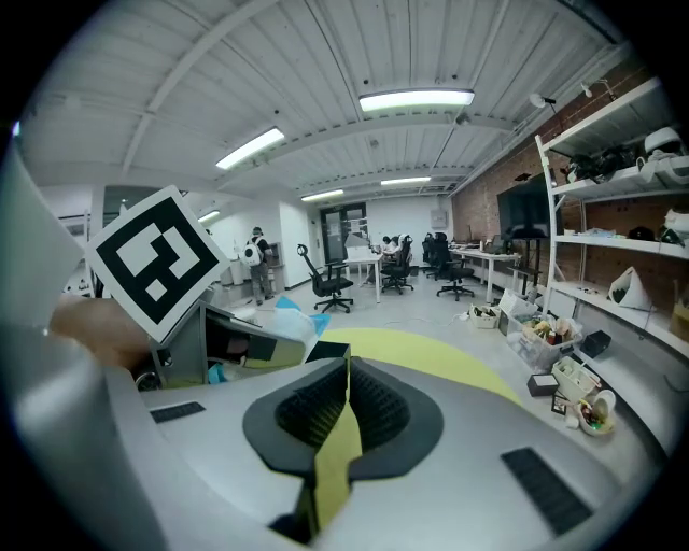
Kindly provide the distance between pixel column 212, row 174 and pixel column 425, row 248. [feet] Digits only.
20.5
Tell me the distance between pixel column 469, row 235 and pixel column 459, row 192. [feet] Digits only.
6.4
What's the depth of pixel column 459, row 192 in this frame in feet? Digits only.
14.1
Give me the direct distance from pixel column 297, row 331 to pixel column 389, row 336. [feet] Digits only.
1.1
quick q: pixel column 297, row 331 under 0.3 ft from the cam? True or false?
false
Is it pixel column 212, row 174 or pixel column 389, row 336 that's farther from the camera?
pixel column 212, row 174
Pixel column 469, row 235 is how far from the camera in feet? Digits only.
11.3
